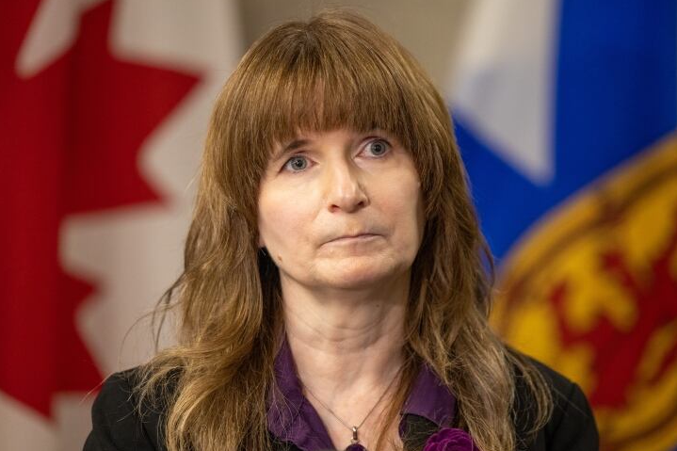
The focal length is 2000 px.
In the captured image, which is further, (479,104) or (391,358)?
(479,104)

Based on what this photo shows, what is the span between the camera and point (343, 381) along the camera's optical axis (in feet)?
10.3

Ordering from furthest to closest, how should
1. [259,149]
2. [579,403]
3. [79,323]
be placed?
[79,323] → [579,403] → [259,149]

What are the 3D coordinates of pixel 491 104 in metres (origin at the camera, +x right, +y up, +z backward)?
(0.41, 0.33, -5.42)

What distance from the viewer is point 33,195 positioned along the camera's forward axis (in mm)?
4730

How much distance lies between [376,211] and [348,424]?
390 mm

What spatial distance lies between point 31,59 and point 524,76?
1405 mm

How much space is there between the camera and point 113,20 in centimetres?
503

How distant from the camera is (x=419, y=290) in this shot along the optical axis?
11.0 ft

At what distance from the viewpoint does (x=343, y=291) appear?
2994mm

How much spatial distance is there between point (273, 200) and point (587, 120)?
2.52 metres

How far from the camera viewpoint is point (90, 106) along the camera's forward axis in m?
4.91

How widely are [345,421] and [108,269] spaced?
201 cm

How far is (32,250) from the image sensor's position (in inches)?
187

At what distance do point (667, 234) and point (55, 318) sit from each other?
64.3 inches

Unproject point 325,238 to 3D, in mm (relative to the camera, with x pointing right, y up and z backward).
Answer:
(-19, -19, -2850)

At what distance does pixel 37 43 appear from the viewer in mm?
4753

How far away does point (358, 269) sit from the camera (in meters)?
2.84

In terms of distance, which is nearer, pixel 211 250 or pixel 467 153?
pixel 211 250

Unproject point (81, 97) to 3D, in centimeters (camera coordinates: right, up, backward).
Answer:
(-63, 31, -491)

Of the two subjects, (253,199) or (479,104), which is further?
(479,104)

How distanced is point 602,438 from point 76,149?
158cm

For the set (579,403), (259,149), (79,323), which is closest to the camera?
(259,149)
